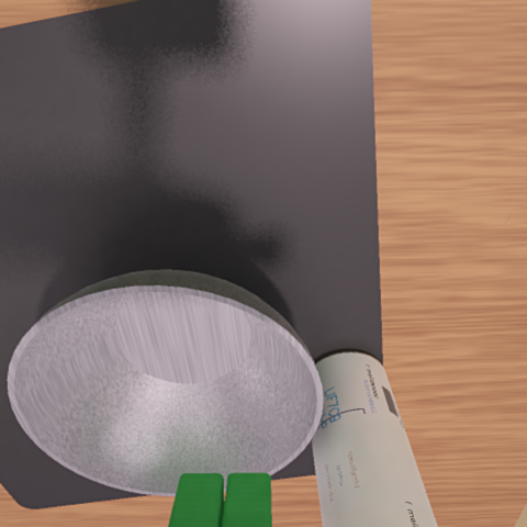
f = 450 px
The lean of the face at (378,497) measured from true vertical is 0 degrees.
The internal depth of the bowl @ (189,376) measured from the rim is 0.05 m.
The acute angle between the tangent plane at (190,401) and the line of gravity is 44 degrees.
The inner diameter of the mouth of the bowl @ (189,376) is 0.15 m.
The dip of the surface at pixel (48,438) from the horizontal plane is 81 degrees.
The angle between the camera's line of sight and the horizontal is 57 degrees.
